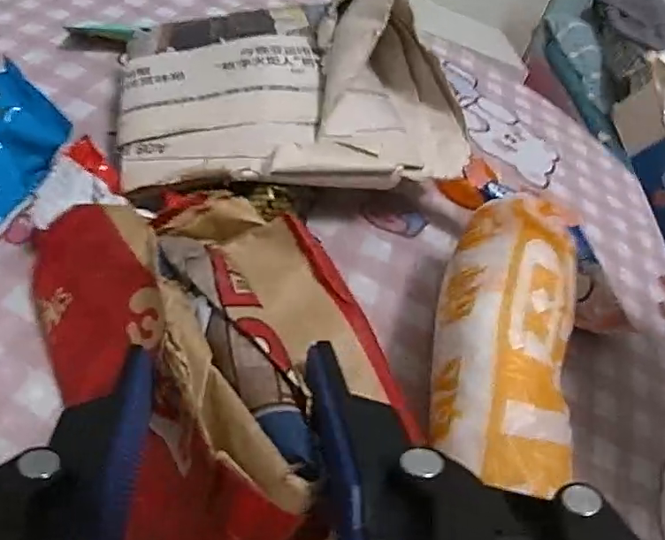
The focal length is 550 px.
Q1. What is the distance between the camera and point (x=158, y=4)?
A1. Roughly 30.5 centimeters.

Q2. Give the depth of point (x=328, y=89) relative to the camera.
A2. Somewhere near 20.5 centimeters.

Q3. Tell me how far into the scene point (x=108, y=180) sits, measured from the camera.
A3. Its depth is about 17.3 centimeters.

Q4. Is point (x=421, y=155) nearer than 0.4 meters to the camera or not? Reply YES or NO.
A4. YES.

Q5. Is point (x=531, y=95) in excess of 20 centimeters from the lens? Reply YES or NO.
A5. YES.

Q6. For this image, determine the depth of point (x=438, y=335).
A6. Depth: 16.4 centimeters.

